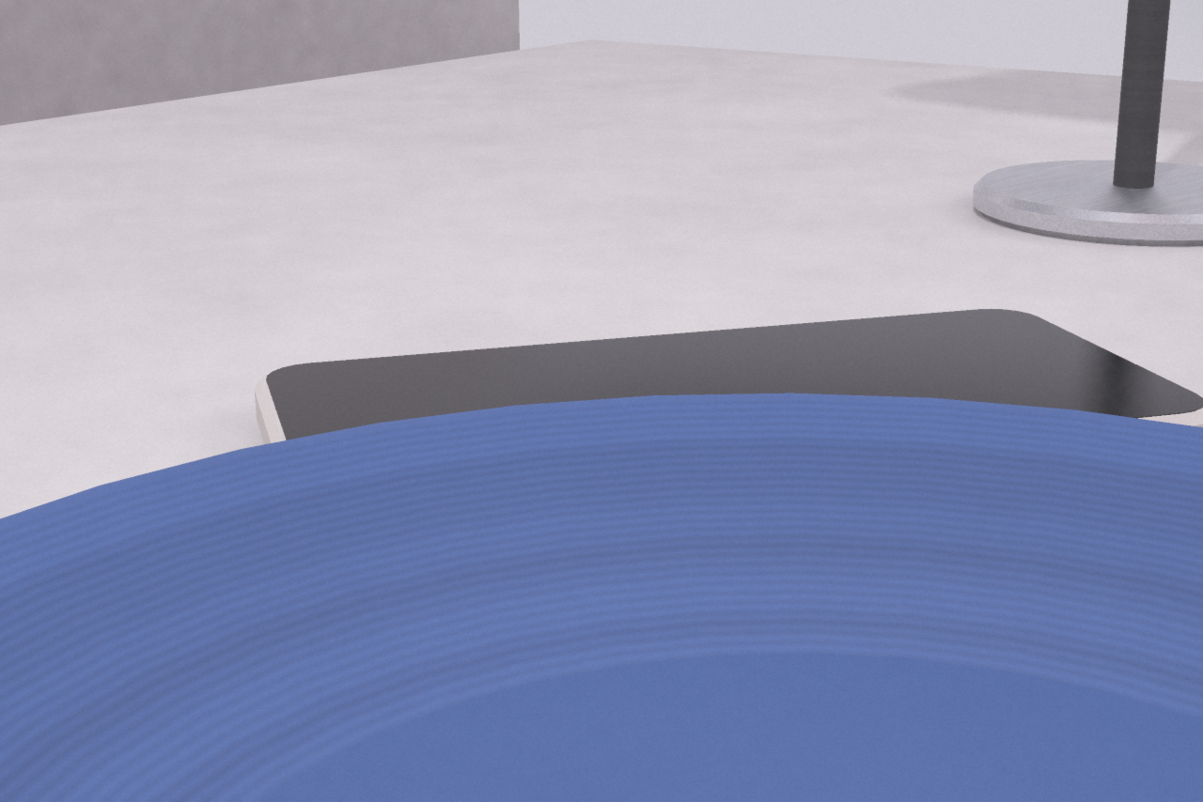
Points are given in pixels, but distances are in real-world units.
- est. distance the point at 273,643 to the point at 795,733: 58 mm
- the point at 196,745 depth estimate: 175 mm
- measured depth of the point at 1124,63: 451 mm
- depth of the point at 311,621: 196 mm
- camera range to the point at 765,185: 507 mm
